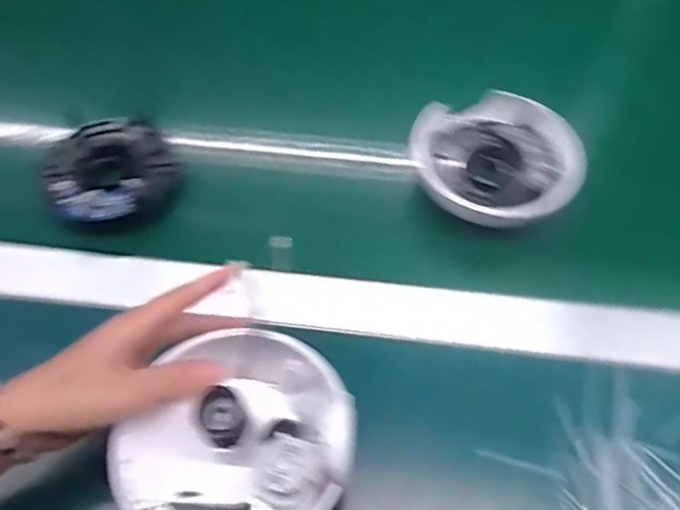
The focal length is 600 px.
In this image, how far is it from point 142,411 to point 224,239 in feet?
0.73

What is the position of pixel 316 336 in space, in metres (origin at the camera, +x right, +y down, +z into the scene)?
(-0.016, 0.055, 0.404)

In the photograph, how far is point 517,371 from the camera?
399 mm

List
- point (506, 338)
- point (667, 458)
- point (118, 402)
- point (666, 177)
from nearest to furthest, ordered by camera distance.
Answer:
point (118, 402), point (667, 458), point (506, 338), point (666, 177)

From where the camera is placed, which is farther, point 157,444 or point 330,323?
point 330,323

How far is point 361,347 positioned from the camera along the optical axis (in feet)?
1.34

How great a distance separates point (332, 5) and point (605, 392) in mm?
642

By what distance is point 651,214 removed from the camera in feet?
2.39

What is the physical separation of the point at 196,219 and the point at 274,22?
421 mm

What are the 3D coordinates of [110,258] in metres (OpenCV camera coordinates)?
(-0.174, 0.003, 0.453)

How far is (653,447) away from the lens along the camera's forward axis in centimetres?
37.6

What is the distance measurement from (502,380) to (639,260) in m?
0.44

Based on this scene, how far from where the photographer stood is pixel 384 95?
976mm

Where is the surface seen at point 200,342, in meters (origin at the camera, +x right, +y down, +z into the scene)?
(-0.079, 0.049, 0.336)

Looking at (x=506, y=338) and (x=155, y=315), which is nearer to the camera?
(x=155, y=315)

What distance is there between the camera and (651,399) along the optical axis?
38.7 cm

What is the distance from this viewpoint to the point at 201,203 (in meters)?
0.49

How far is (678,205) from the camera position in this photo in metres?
0.72

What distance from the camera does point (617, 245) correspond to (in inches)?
29.52

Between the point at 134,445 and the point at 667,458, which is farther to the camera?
the point at 667,458

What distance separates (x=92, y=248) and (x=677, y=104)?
65.2cm

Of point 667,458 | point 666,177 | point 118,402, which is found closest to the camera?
point 118,402

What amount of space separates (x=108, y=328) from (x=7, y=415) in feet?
0.21
